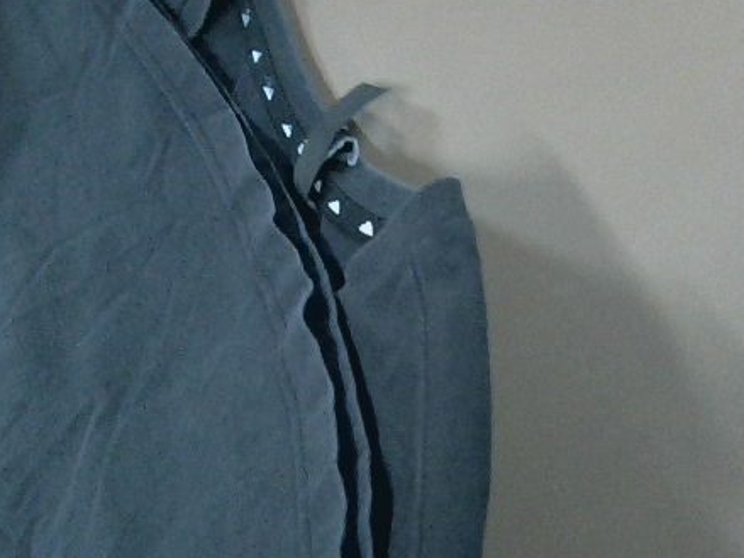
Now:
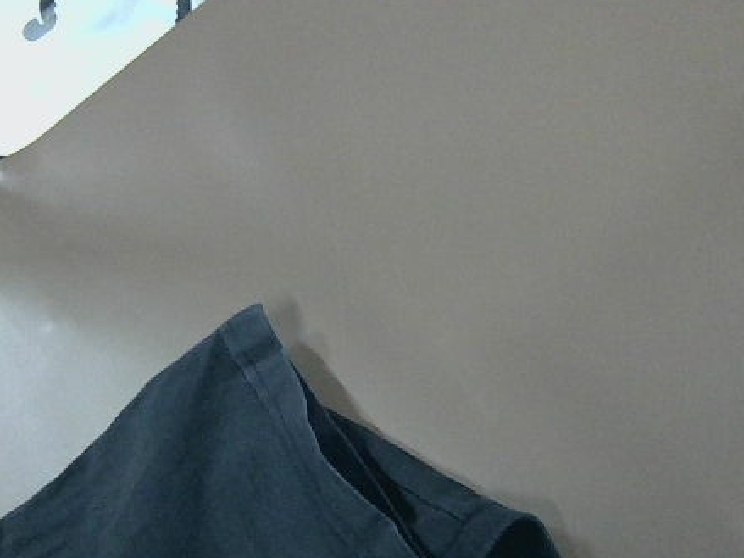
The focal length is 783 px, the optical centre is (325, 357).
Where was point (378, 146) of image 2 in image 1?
out of view
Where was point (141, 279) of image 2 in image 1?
out of view
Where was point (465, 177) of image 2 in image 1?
out of view
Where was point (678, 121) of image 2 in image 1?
out of view
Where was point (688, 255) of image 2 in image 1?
out of view
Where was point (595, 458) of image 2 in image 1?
out of view
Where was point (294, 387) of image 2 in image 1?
out of view
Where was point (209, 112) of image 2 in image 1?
out of view
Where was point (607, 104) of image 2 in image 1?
out of view
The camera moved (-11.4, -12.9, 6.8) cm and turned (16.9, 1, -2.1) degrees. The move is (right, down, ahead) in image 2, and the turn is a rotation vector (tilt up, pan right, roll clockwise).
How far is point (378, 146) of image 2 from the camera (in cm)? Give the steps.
Same point in image 1: out of view, so can't triangulate
Depth ~ 43.8 cm
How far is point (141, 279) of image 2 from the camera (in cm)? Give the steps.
Same point in image 1: out of view, so can't triangulate
Depth ~ 46.7 cm
